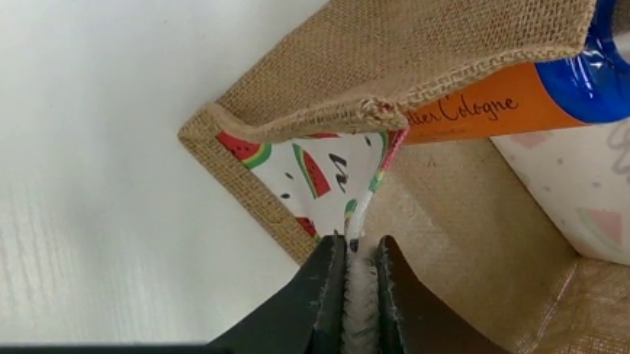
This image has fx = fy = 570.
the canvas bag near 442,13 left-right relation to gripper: right
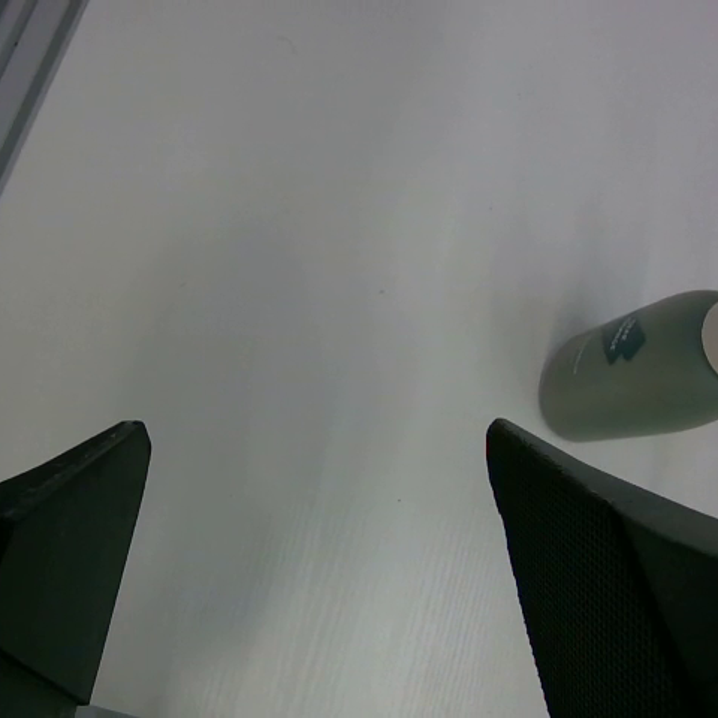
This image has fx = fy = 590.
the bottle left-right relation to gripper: right
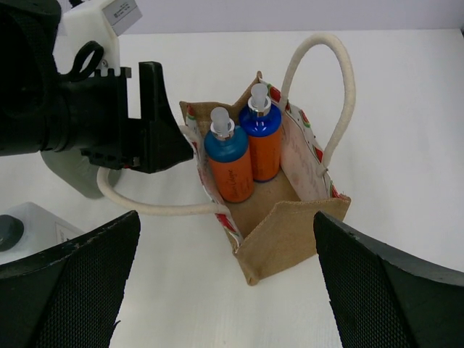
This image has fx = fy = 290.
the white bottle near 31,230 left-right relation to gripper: left
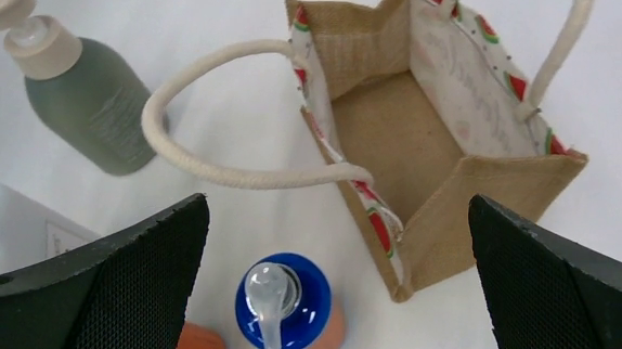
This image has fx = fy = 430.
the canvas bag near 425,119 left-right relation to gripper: right
